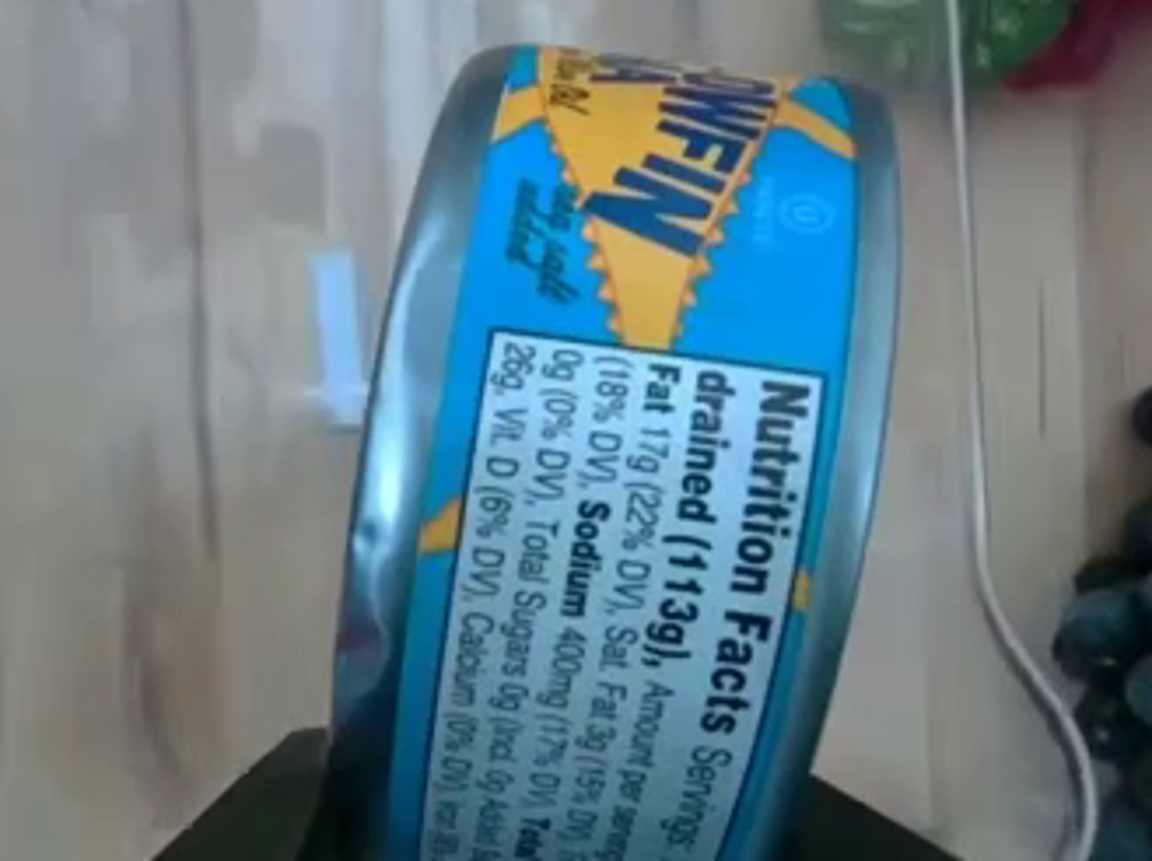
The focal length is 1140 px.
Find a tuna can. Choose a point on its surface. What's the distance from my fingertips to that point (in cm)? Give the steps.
Where the fingertips would meet: at (530, 772), depth ≈ 11.0 cm
Tuna can: at (632, 390), depth ≈ 7.6 cm
Ahead = object depth − fingertip depth = 7.6 − 11.0 = -3.4 cm
Right of the fingertips ≈ 0.4 cm
Down from the fingertips ≈ -3.1 cm
Distance = √(ahead² + right² + down²) = √((-3.4)² + 0.4² + (-3.1)²) = 4.6 cm
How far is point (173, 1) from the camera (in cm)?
25.3
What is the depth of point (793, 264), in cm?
7.6
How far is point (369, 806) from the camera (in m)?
0.09
